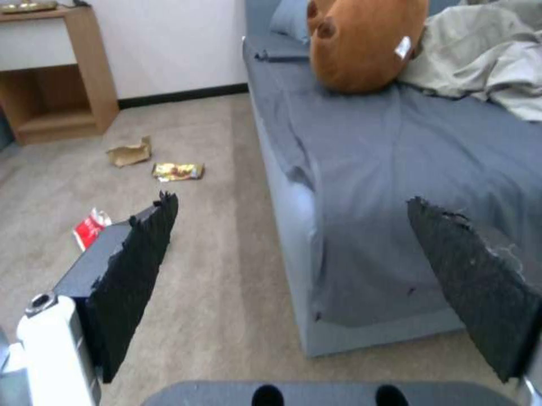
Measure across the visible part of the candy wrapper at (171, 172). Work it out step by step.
Actual size ≈ 20.7 cm
Edge pixels: (152, 172), (203, 172)
Size in pixels = 203 - 152 = 51 px
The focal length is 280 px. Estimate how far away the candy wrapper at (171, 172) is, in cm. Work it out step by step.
Depth = focal length × actual size / size in pixels = 280 × 20.7 / 51 = 113.6 cm
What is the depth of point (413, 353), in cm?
56.5
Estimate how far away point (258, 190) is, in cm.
100.6
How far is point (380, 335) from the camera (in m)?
0.56
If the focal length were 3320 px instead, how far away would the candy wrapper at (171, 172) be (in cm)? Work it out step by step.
Depth = focal length × actual size / size in pixels = 3320 × 20.7 / 51 = 1347.5 cm
